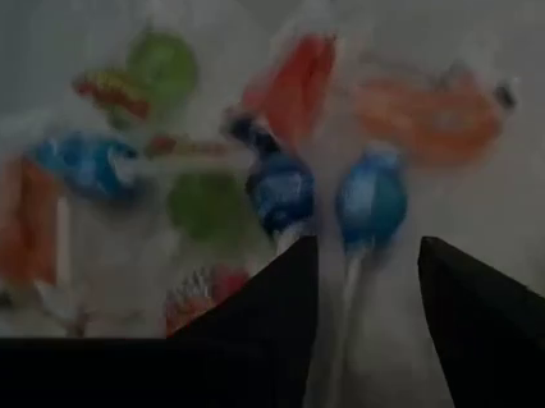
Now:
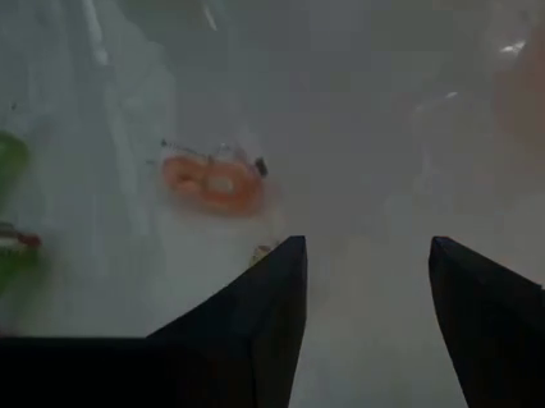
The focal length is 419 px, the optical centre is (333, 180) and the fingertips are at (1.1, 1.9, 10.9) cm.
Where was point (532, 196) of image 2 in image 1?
out of view
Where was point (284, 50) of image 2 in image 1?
out of view
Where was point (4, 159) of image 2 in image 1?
[173, 66]
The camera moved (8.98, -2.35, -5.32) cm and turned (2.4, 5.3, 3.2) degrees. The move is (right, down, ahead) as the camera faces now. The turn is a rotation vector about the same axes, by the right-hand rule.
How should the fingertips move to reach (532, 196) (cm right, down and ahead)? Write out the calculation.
In image 1: out of view, so can't triangulate
Estimated depth ≈ 20.1 cm
Right of the camera = (x - centre x) · depth / focal length = (532 - 333) · 20.1 / 419 = 9.5 cm
Down from the camera = (y - centre y) · depth / focal length = (196 - 180) · 20.1 / 419 = 0.8 cm
From the fingertips = (right, down, depth) - fingertips = (9.5, 0.8, 20.1) - (1.1, 1.9, 10.9) = (8.4, -1.1, 9.2) cm
Would closing now pinch that exact spot? no
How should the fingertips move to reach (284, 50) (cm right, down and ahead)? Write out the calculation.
In image 1: out of view, so can't triangulate
Estimated depth ≈ 26.0 cm
Right of the camera = (x - centre x) · depth / focal length = (284 - 333) · 26.0 / 419 = -3.0 cm
Down from the camera = (y - centre y) · depth / focal length = (50 - 180) · 26.0 / 419 = -8.1 cm
From the fingertips = (right, down, depth) - fingertips = (-3.0, -8.1, 26.0) - (1.1, 1.9, 10.9) = (-4.1, -10.0, 15.1) cm
Would closing now pinch that exact spot? no
